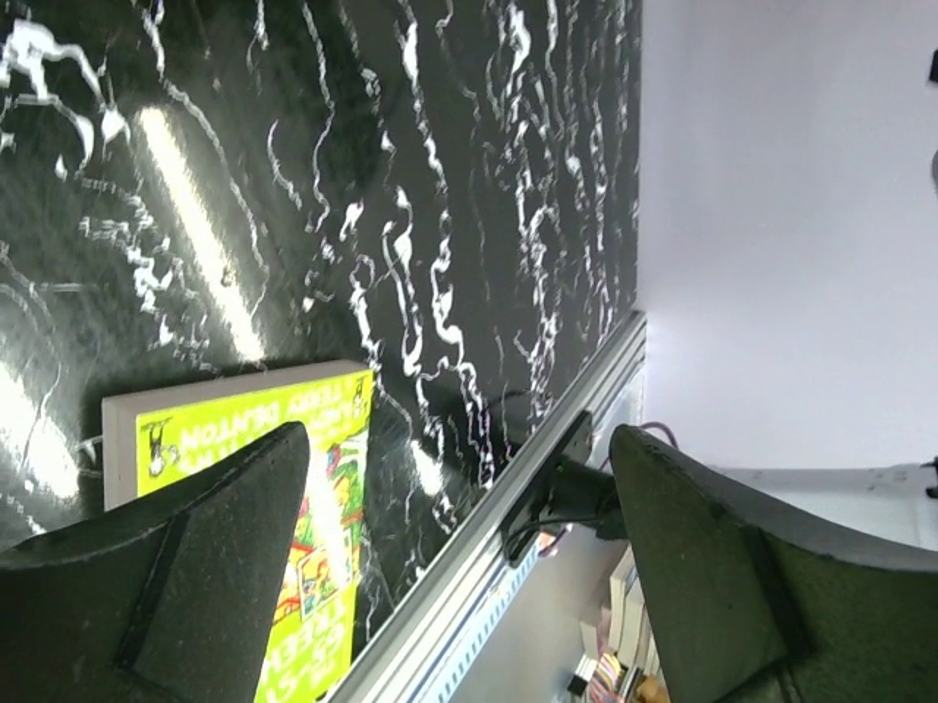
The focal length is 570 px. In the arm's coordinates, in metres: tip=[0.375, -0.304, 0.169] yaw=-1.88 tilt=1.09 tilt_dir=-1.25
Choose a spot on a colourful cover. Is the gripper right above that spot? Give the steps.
Colourful cover: at (181, 440)
Where the gripper would land: (141, 335)
Offset right in the picture ≈ -0.003 m
Offset up in the picture ≈ -0.039 m
Picture right, in the arm's axes = (cos(yaw), sin(yaw)) = (cos(-1.88), sin(-1.88)) = (-0.304, -0.953)
Picture up, in the arm's axes = (-sin(yaw), cos(yaw)) = (0.953, -0.304)
Move = offset right × picture right + offset up × picture up = -0.003 × (-0.304, -0.953) + (-0.039) × (0.953, -0.304) = (-0.036, 0.015) m
Goal = tip + move = (0.375, -0.304) + (-0.036, 0.015) = (0.339, -0.289) m
Length of the move = √((-0.036)² + 0.015²) = 0.039 m
Lined up (within 0.02 m)? 0.039 ≥ 0.02, so no
